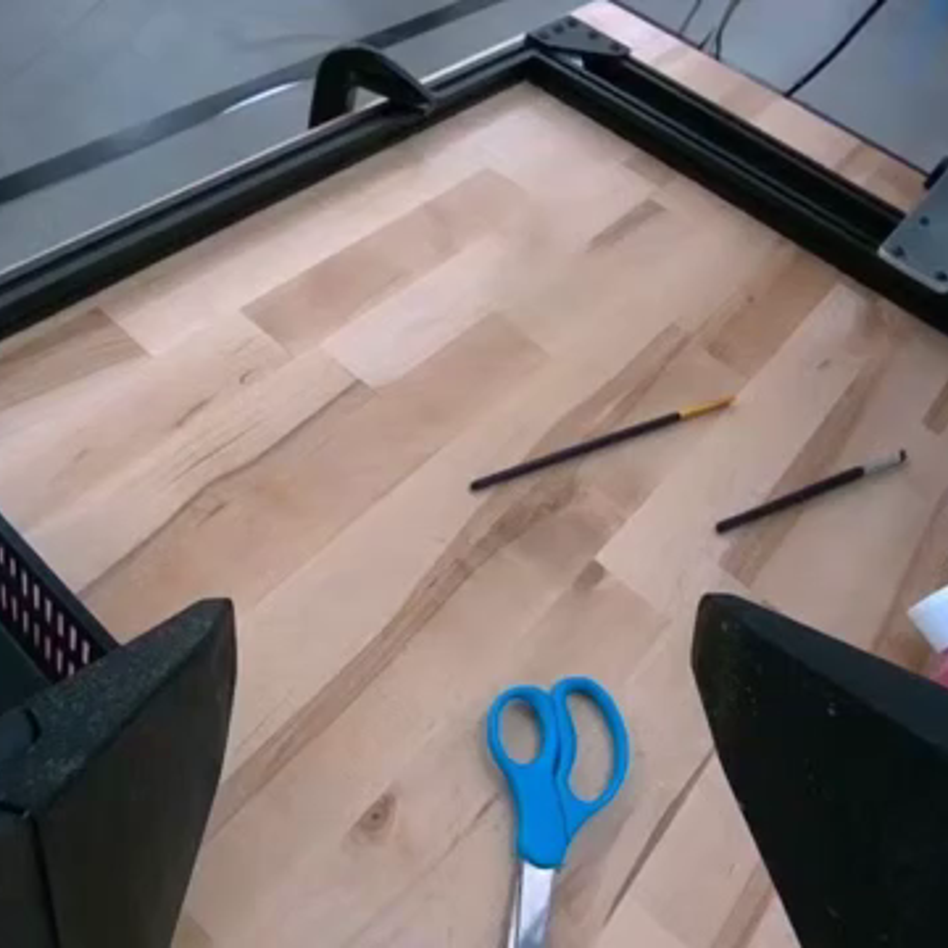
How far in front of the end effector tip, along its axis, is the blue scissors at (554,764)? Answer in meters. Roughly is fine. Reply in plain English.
Ignoring sideways offset, the blue scissors at (554,764) is ahead of the fingertips along the gripper's pointing direction by 0.17 m.
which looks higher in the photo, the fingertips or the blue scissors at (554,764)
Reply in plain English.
In the photo, the fingertips appear higher than the blue scissors at (554,764).
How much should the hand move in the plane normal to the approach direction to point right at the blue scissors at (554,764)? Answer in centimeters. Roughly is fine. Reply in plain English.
Aligning the claw with the blue scissors at (554,764) in the tool frame takes 5 cm to the right and 16 cm down.
